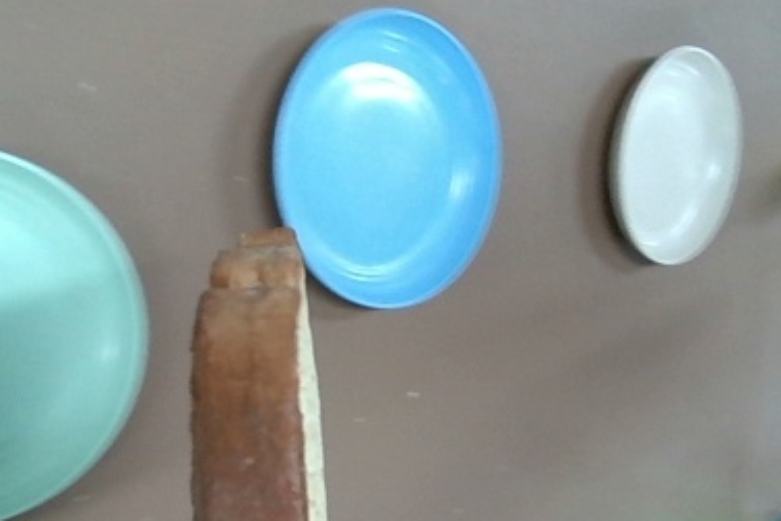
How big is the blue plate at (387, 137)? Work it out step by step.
Real span ≈ 19.9 cm
Opposite edges: (387, 9), (387, 307)
Apparent span = 307 - 9 = 298 px
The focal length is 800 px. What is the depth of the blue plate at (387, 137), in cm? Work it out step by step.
Depth = focal length * real span / apparent span = 800 * 19.9 / 298 = 53.4 cm
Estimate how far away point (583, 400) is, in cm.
78.5
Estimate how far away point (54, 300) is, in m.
0.445
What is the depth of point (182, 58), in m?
0.471
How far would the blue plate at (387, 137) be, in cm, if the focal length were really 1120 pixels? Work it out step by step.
Depth = focal length * real span / apparent span = 1120 * 19.9 / 298 = 74.8 cm
